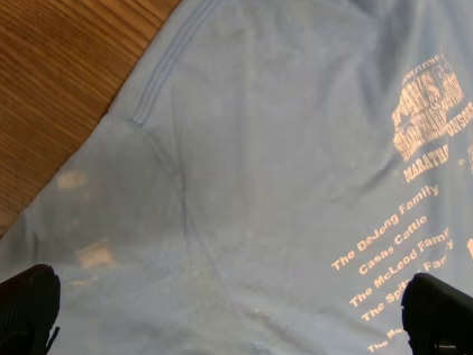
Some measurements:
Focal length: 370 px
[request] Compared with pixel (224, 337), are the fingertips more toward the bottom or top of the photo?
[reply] top
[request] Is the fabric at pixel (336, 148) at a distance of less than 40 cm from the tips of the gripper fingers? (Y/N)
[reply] Y
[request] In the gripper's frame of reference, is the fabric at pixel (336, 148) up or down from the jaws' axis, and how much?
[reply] down 4.2 cm
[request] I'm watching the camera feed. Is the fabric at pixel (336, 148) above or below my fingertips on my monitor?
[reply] above
